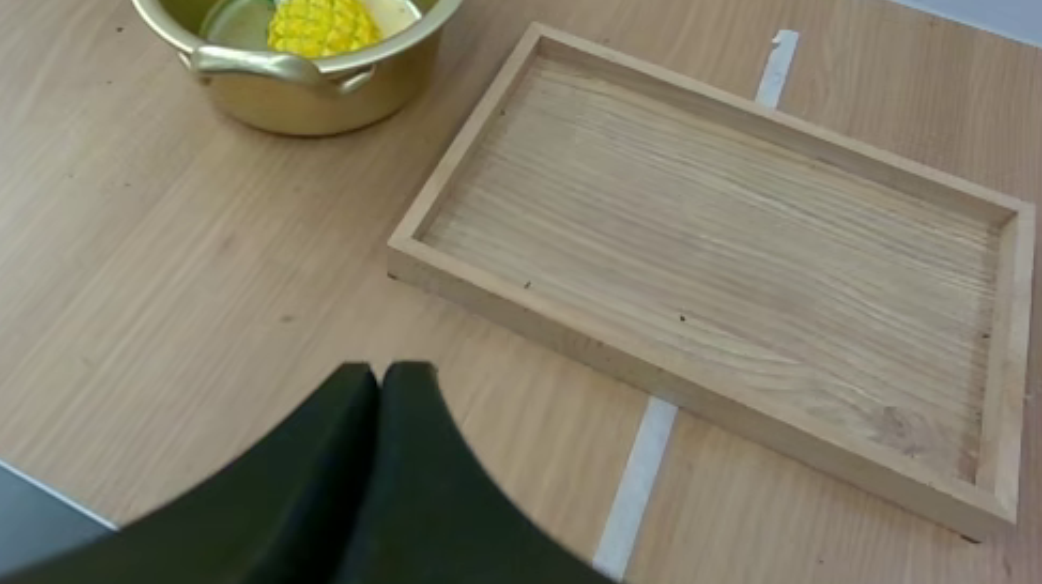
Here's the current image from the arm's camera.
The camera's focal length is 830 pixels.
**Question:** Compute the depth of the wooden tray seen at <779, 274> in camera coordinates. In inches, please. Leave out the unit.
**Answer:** 14.8

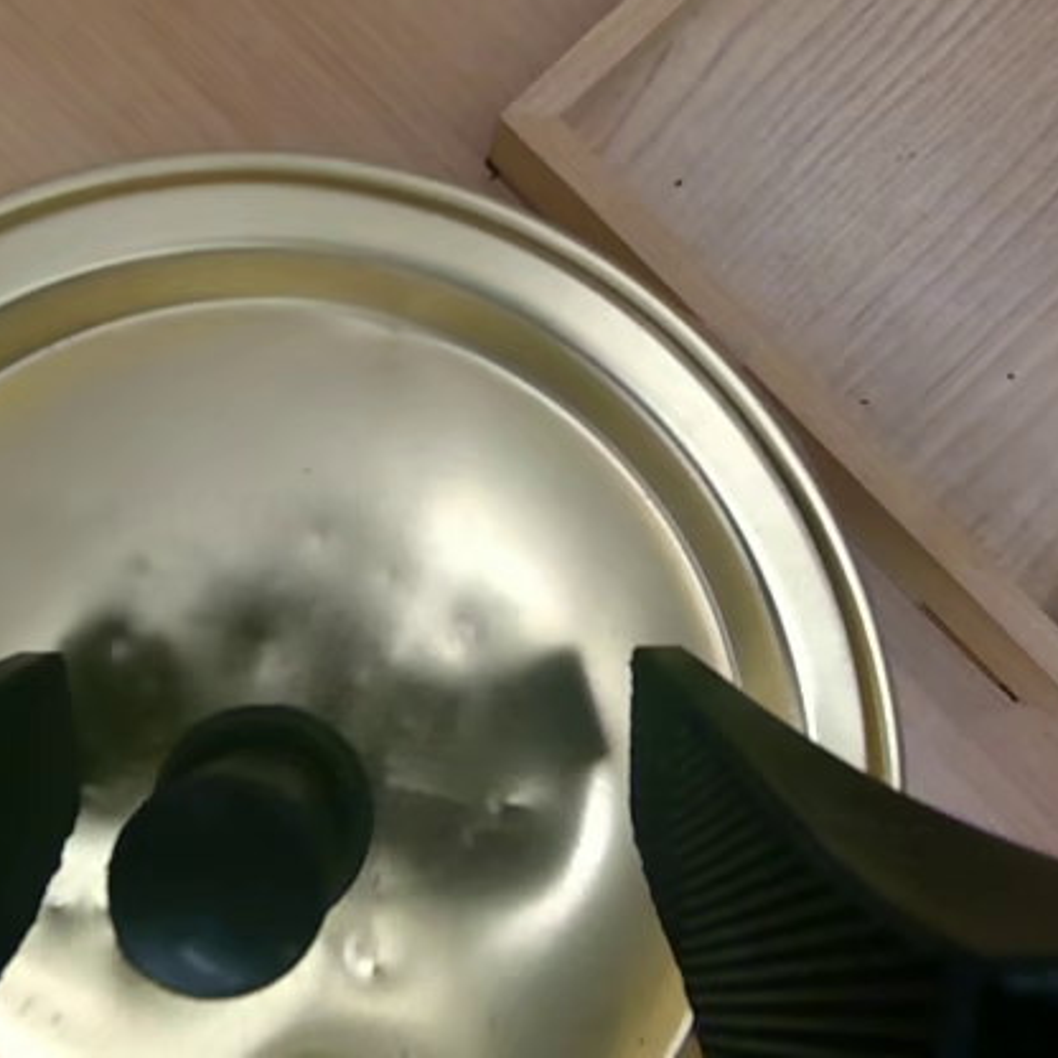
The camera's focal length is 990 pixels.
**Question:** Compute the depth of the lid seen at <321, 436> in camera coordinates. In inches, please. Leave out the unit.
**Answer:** 5.5

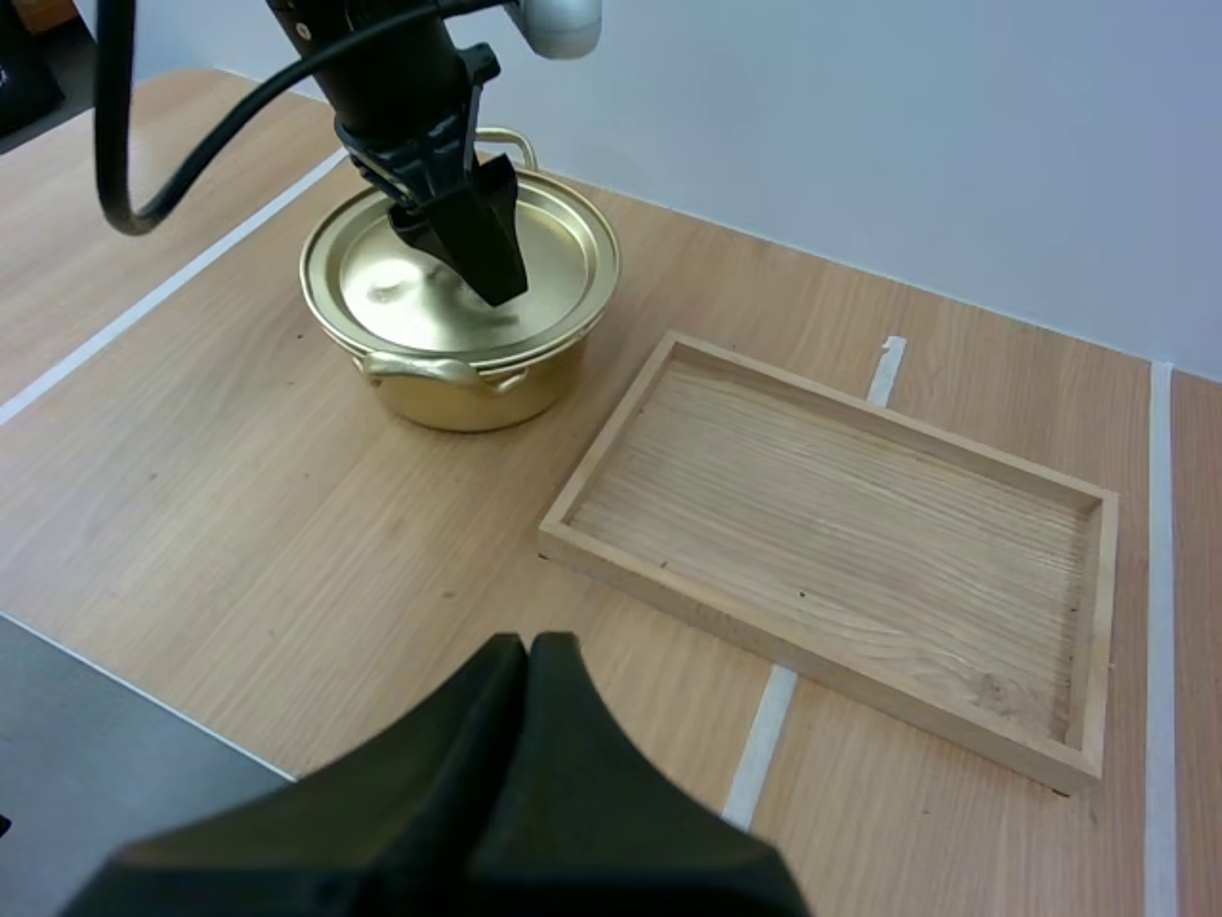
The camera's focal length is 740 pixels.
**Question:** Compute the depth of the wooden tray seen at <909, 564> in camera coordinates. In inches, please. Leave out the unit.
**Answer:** 14.7

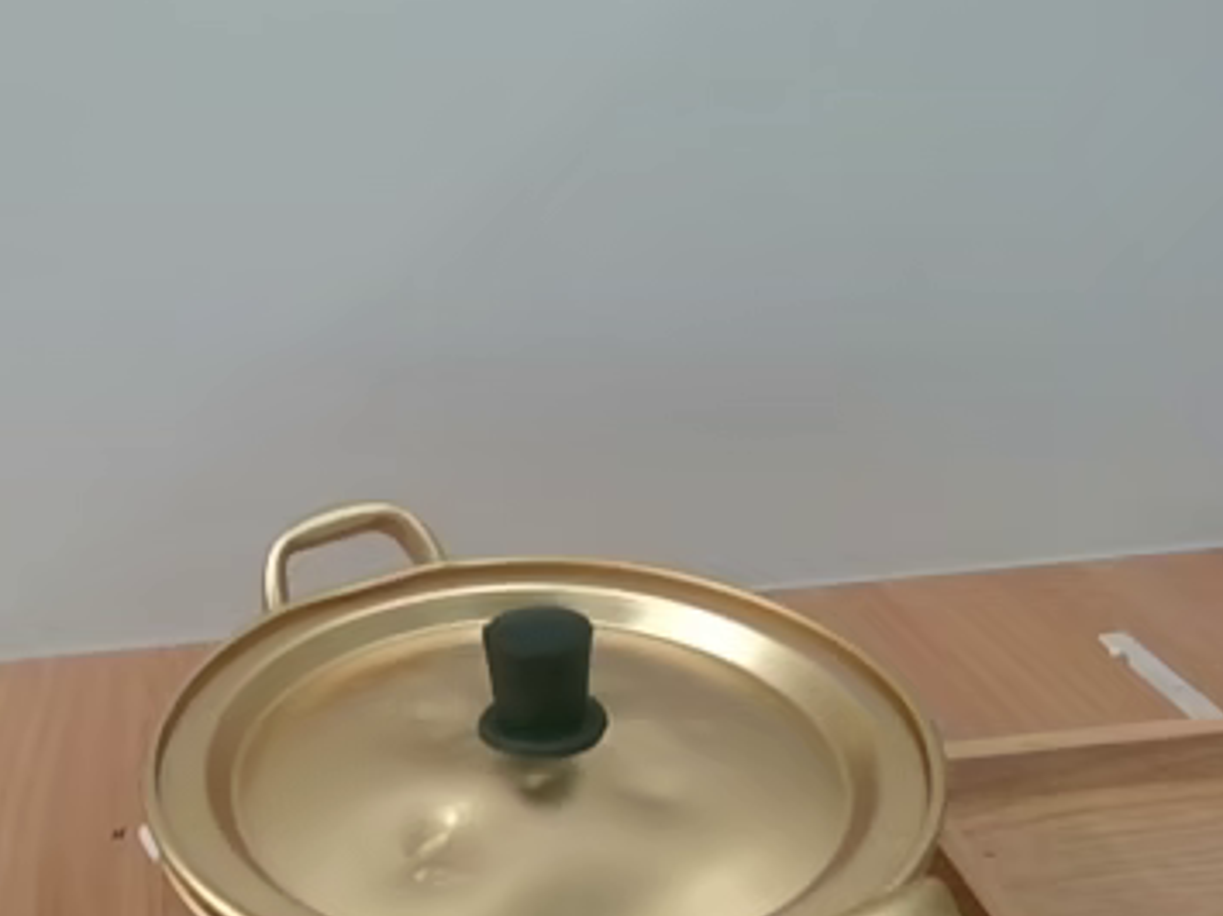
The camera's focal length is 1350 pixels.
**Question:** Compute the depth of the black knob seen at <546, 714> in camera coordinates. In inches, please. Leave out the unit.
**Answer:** 11.1

